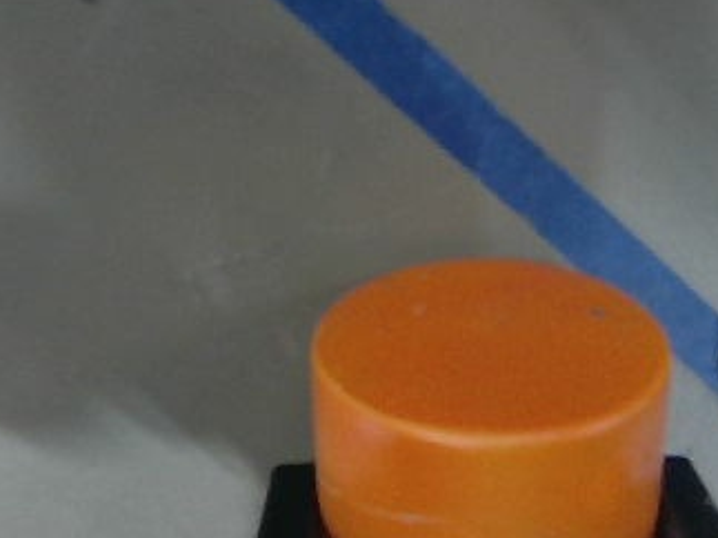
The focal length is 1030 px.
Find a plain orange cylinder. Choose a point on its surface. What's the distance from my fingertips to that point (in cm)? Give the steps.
Where the fingertips would meet: at (477, 520), depth ≈ 16.0 cm
Plain orange cylinder: at (492, 392), depth ≈ 12.5 cm
Ahead = object depth - fingertip depth = 12.5 - 16.0 = -3.5 cm
Right of the fingertips ≈ -0.1 cm
Down from the fingertips ≈ -2.8 cm
Straight-line distance = √(ahead² + right² + down²) = √((-3.5)² + (-0.1)² + (-2.8)²) = 4.5 cm
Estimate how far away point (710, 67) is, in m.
0.158
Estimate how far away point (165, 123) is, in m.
0.145
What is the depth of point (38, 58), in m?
0.139
